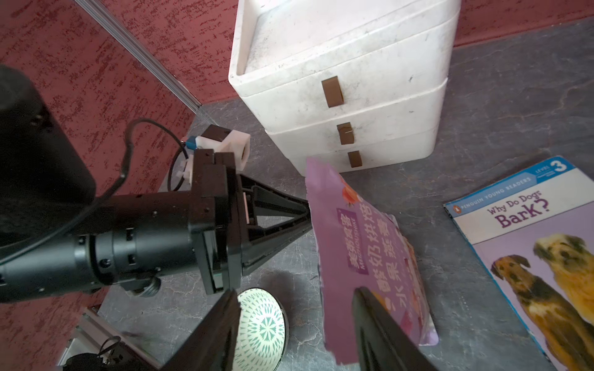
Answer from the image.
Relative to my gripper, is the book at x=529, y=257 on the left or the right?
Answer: right
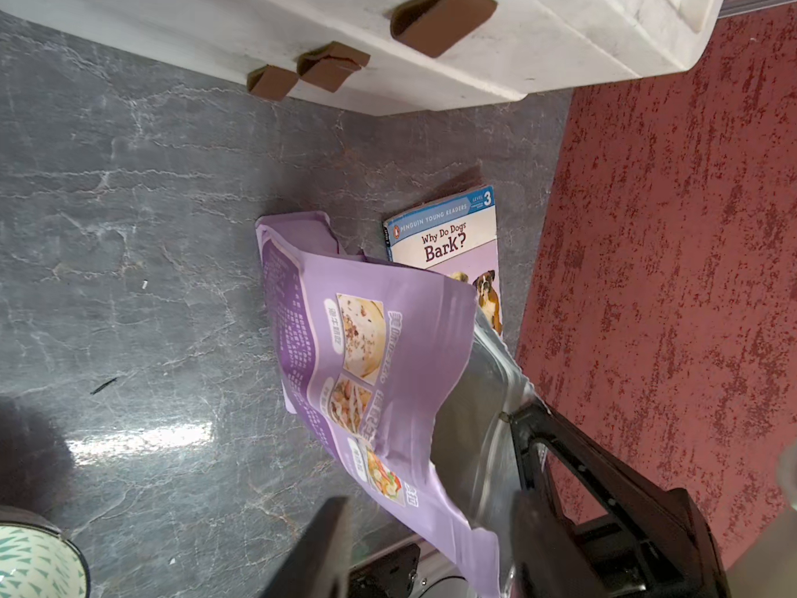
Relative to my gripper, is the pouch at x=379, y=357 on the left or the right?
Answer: left
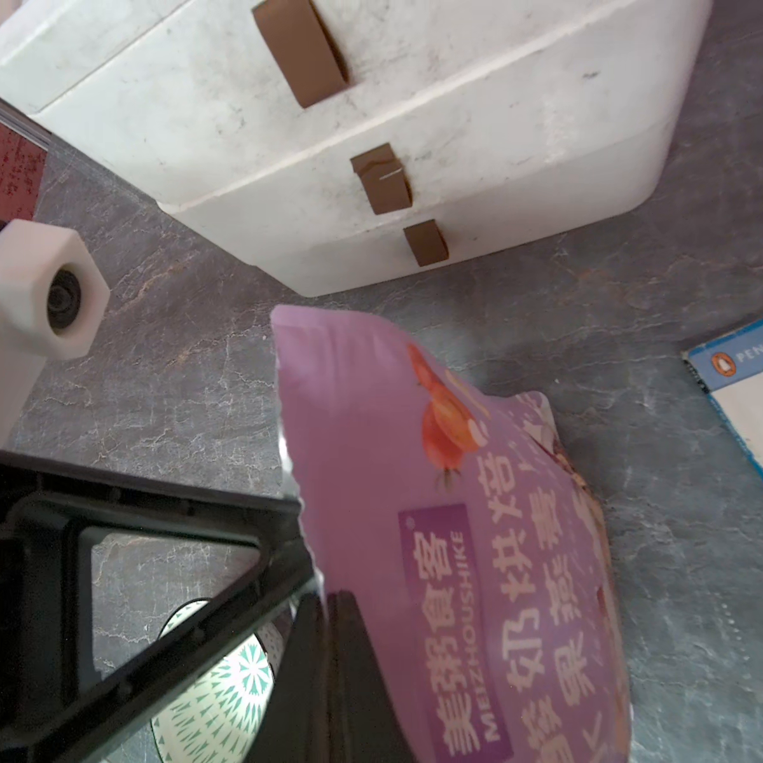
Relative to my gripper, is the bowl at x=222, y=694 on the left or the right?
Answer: left
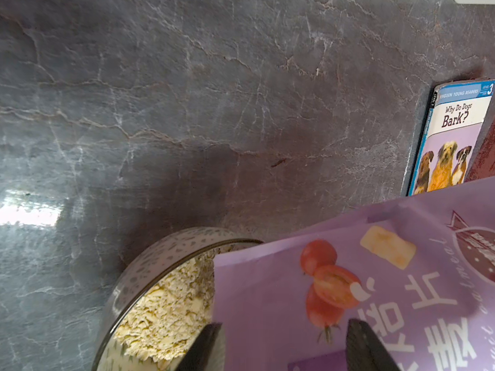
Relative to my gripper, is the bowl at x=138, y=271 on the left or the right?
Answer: left
